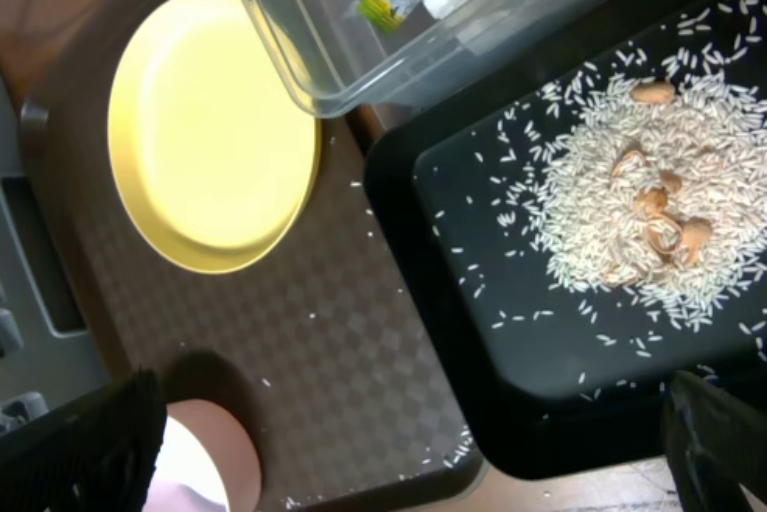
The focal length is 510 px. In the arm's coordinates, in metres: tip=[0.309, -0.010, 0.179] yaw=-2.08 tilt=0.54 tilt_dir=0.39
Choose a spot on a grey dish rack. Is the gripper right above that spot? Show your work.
Grey dish rack: at (8, 363)
Going straight down, the gripper lands at: (557, 264)
Gap right in the picture ~ -0.385 m
Gap up in the picture ~ -0.097 m
Picture right, in the arm's axes = (cos(yaw), sin(yaw)) = (cos(-2.08), sin(-2.08)) = (-0.487, -0.873)
Picture up, in the arm's axes = (-sin(yaw), cos(yaw)) = (0.873, -0.487)
Move = gap right * picture right + gap up * picture up = -0.385 * (-0.487, -0.873) + (-0.097) * (0.873, -0.487) = (0.103, 0.383) m
New position = tip + move = (0.309, -0.010) + (0.103, 0.383) = (0.412, 0.373) m
Length of the move = sqrt(0.103**2 + 0.383**2) = 0.397 m
Lined up (within 0.02 m)? 0.397 >= 0.02, so no
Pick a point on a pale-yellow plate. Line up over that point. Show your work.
Pale-yellow plate: at (212, 133)
Going straight down, the gripper lands at: (557, 264)
Gap right in the picture ~ -0.235 m
Gap up in the picture ~ 0.075 m
Picture right, in the arm's axes = (cos(yaw), sin(yaw)) = (cos(-2.08), sin(-2.08)) = (-0.487, -0.873)
Picture up, in the arm's axes = (-sin(yaw), cos(yaw)) = (0.873, -0.487)
Move = gap right * picture right + gap up * picture up = -0.235 * (-0.487, -0.873) + 0.075 * (0.873, -0.487) = (0.180, 0.169) m
New position = tip + move = (0.309, -0.010) + (0.180, 0.169) = (0.489, 0.159) m
Length of the move = sqrt(0.180**2 + 0.169**2) = 0.247 m
Already lined up (within 0.02 m)? 0.247 >= 0.02, so no
